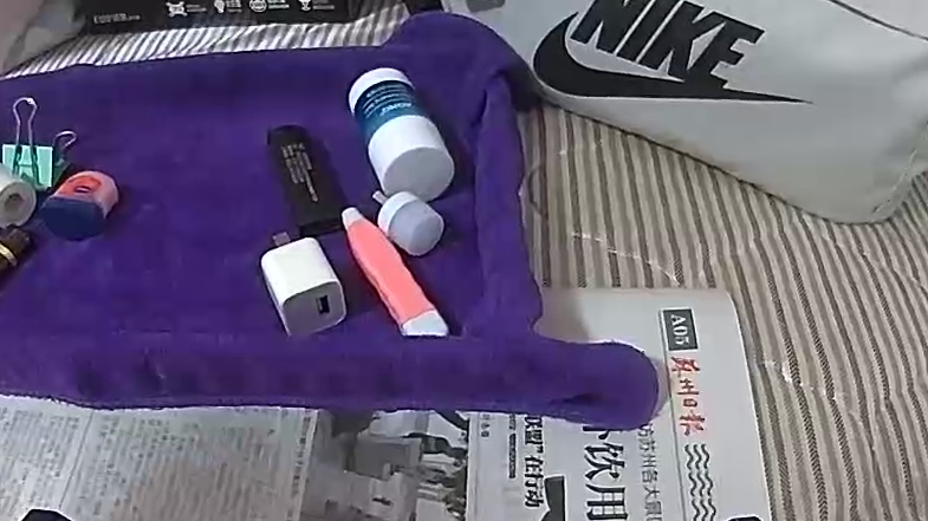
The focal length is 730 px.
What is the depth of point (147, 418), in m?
0.289
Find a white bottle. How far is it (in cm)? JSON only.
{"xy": [410, 158], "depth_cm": 33.1}
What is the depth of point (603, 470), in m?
0.260
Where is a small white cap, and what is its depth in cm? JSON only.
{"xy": [410, 223], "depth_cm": 31.9}
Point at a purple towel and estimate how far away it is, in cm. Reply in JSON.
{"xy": [167, 308], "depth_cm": 32.0}
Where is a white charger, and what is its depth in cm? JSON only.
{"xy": [305, 287], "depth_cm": 28.9}
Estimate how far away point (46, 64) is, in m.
0.489
